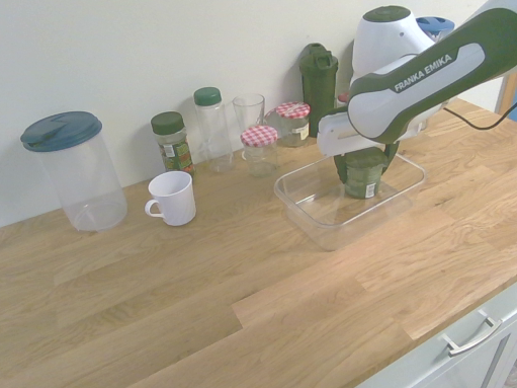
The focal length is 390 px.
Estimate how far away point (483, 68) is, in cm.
39.7
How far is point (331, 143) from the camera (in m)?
0.71
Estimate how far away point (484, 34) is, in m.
0.38
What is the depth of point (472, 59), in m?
0.40
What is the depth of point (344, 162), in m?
0.77
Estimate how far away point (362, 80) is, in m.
0.53
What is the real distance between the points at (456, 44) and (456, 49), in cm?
0.5
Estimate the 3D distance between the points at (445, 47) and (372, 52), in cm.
18.0
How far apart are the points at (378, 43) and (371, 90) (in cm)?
10.7
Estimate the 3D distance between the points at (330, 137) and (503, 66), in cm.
34.5
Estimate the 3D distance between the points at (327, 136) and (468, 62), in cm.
31.9
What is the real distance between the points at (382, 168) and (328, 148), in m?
0.16
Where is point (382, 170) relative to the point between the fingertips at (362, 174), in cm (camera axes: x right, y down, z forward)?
4.1, -0.8, -0.8
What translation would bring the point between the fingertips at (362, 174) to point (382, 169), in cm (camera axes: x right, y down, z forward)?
4.1, -1.0, -0.9
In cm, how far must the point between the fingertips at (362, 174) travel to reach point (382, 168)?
4.3
